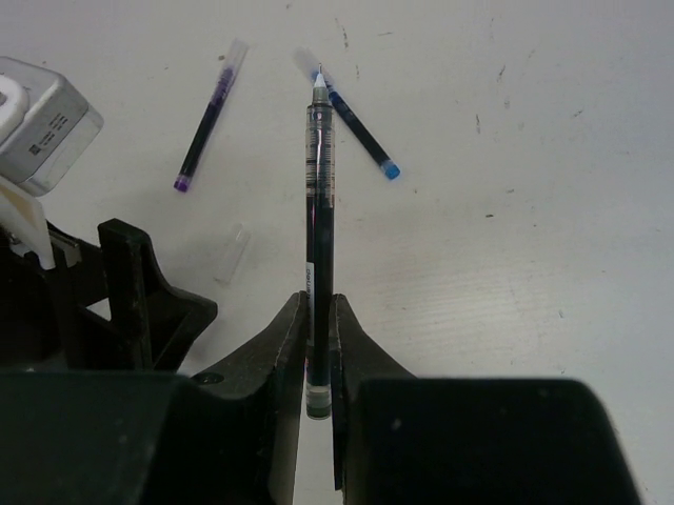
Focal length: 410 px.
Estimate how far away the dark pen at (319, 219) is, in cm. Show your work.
Real size ≈ 12.2 cm
Edge pixels: (319, 419), (320, 74)
Apparent size = √((320 − 319)² + (419 − 74)²) = 345 px
Distance = focal length × real size / apparent size = 410 × 12.2 / 345 = 14.5 cm
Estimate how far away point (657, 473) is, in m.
0.21
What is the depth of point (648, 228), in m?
0.24
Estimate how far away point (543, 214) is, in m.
0.26
